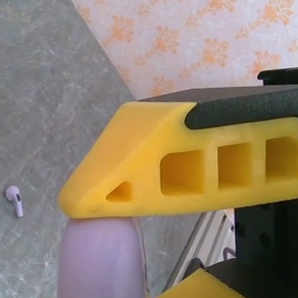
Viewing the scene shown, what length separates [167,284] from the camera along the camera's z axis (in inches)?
20.50

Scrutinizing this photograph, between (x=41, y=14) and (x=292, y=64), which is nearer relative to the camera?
(x=41, y=14)

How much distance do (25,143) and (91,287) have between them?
38.5cm

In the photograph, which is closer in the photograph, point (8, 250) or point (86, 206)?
point (86, 206)

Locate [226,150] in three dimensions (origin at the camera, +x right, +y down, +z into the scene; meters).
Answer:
(0.019, 0.000, 0.094)

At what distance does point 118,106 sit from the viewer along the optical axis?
668mm

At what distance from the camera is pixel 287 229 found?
0.138 meters

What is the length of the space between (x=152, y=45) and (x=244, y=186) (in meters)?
0.699

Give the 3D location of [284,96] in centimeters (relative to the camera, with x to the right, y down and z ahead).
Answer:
(3.0, -1.1, 8.7)

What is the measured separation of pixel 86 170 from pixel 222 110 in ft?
0.120

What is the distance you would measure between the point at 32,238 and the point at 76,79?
0.299m

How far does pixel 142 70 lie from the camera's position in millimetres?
778

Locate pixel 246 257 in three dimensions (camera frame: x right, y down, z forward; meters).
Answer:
(0.040, 0.044, 0.156)

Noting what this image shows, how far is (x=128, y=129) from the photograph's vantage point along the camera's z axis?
0.313 ft

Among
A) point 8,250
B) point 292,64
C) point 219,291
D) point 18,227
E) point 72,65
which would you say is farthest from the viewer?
point 292,64

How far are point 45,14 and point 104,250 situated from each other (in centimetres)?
61.3

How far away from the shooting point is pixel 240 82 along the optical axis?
2.380 ft

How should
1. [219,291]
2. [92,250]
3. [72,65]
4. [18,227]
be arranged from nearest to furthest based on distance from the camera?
[92,250] → [219,291] → [18,227] → [72,65]

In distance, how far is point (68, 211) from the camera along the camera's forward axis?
0.091 meters

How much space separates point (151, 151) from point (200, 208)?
18 millimetres

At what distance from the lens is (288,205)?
13.6cm

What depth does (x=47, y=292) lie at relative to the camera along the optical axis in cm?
35.8

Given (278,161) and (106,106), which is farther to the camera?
(106,106)
